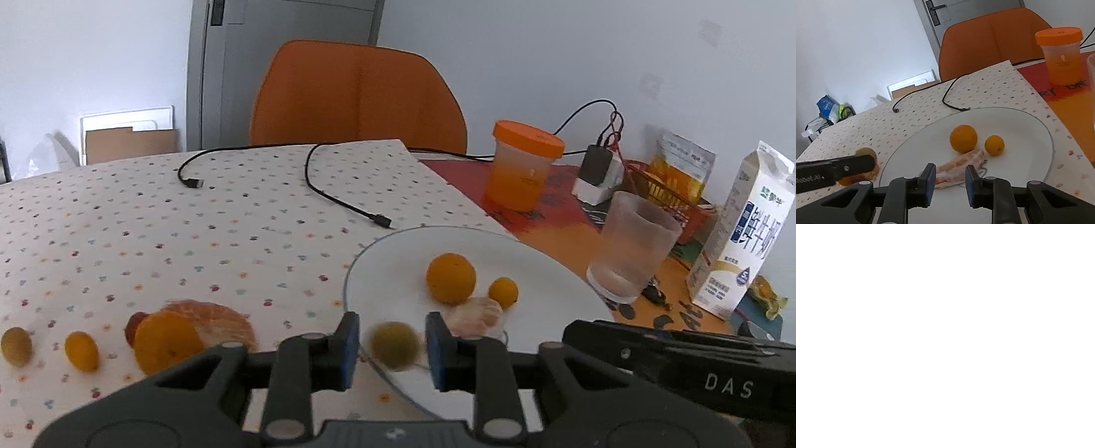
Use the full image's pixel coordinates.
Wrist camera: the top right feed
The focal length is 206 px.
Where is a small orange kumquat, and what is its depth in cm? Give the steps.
Location: (994, 145)
Edges: (987, 138), (1002, 152)
Size in pixels = √((1002 − 987)² + (152 − 138)²) = 21 px
Actual size ≈ 2.7 cm
Depth = focal length × actual size / size in pixels = 206 × 2.7 / 21 = 26.5 cm
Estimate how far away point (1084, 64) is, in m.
0.427
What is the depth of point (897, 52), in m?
1.768
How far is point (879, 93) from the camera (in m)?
1.951
